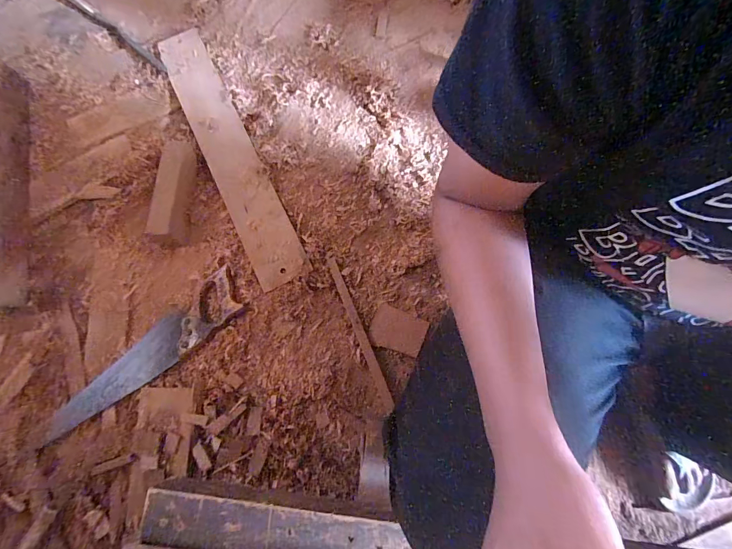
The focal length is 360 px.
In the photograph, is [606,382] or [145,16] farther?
[145,16]

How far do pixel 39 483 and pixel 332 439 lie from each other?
595 millimetres

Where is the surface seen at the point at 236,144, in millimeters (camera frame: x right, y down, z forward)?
(-310, -310, 870)

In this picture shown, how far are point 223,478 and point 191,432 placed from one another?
0.103m

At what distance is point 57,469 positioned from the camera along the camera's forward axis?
0.718 metres

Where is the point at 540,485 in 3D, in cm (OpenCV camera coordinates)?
(10.7, 13.1, 22.5)

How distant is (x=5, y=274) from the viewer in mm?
811

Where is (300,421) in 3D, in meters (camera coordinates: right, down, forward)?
(-0.123, 0.274, 0.677)

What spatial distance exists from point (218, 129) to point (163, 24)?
387 mm

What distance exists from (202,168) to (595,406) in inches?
34.67

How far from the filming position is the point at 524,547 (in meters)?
0.209

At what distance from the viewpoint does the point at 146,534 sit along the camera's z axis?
406 mm

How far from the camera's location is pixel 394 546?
0.396m

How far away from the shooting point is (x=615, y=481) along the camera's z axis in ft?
2.088

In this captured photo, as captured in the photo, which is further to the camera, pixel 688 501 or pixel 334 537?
pixel 688 501

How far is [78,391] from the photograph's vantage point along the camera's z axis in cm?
77.8

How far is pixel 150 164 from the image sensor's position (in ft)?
2.836

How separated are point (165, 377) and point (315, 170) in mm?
544

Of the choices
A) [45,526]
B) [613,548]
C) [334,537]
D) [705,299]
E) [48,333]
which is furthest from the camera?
[48,333]

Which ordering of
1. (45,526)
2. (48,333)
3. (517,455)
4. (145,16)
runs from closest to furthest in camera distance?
(517,455)
(45,526)
(48,333)
(145,16)

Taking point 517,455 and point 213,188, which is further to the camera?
point 213,188

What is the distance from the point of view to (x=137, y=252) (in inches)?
32.93

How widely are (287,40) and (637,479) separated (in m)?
1.217
